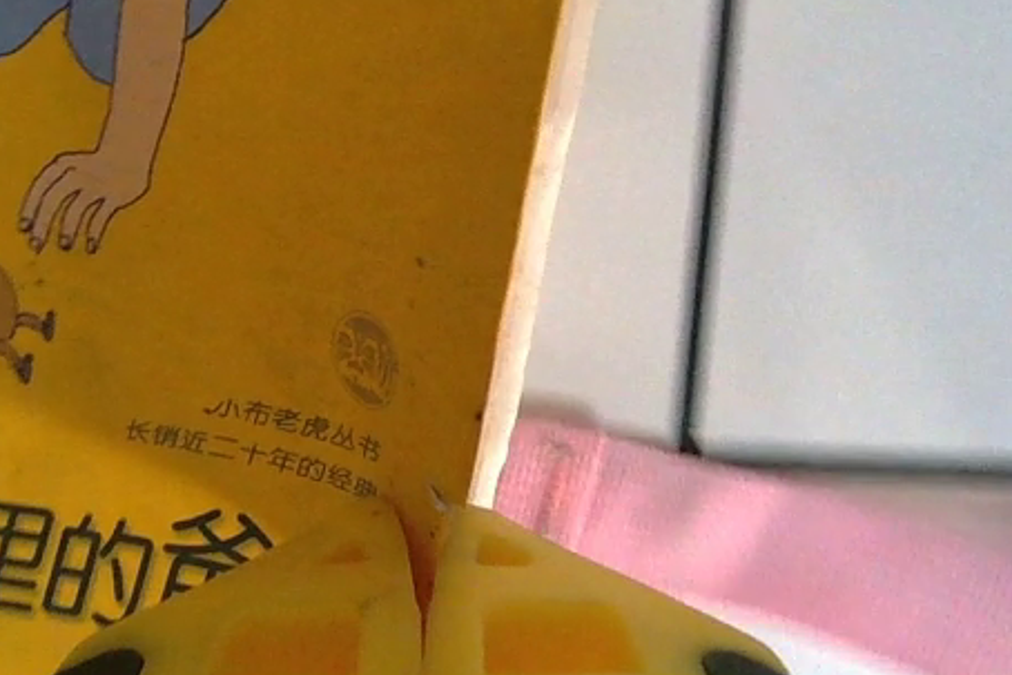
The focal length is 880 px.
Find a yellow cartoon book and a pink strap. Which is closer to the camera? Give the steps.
Yellow cartoon book: pixel (139, 32), depth ~ 11.3 cm
Pink strap: pixel (975, 620), depth ~ 15.1 cm
Depths: 11.3 < 15.1
Closer to the camera: yellow cartoon book
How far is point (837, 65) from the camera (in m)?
0.14
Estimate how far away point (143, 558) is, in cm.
11.3
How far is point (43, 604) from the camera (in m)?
0.11
